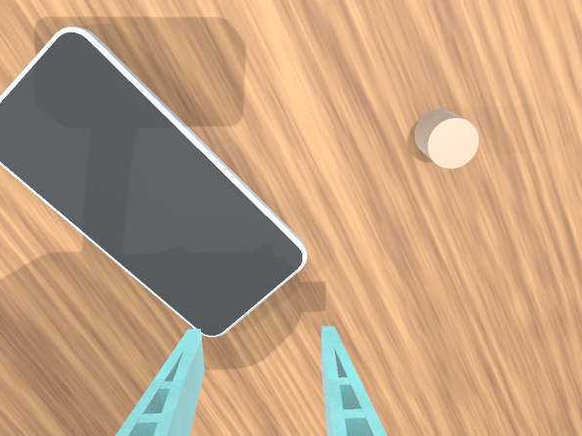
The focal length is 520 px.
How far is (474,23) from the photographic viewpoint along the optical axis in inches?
8.90

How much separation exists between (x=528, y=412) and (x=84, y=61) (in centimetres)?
29.9

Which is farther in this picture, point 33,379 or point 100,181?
point 33,379

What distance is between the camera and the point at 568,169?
0.250 metres

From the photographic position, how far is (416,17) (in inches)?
8.84

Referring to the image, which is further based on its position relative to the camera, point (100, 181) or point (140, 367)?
point (140, 367)

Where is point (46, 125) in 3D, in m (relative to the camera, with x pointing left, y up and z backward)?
(0.106, 0.040, -0.229)

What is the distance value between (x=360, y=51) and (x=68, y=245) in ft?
0.548

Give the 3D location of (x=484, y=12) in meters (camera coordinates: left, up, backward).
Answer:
(-0.083, 0.089, -0.225)

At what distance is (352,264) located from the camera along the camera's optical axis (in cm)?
26.5

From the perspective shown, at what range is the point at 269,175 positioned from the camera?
0.248m

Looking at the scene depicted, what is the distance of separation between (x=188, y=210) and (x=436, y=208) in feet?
0.394

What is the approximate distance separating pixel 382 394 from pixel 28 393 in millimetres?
197

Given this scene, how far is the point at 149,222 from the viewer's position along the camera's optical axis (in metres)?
0.246

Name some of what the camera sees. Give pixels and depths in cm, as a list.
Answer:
- phone (140,183): 23.9 cm
- cap (446,138): 22.0 cm

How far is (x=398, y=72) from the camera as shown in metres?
0.232

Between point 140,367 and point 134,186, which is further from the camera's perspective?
point 140,367

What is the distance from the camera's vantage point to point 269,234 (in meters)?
0.249
